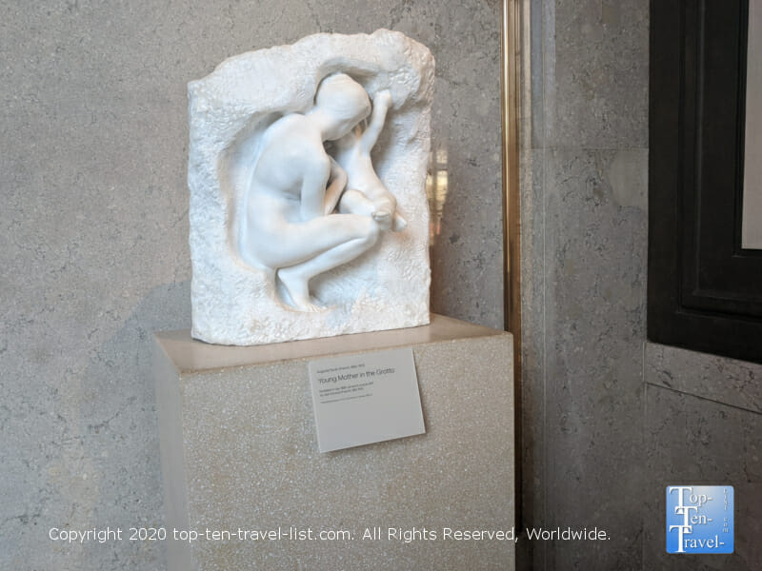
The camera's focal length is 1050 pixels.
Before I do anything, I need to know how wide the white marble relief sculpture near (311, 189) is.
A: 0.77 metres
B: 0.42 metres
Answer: B
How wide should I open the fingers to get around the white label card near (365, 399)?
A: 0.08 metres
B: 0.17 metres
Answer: B
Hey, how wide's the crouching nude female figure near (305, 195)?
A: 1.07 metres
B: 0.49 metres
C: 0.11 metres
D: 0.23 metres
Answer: D
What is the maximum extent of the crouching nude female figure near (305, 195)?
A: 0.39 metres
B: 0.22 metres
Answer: A
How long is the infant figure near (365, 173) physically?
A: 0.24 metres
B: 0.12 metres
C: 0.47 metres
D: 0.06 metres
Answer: A
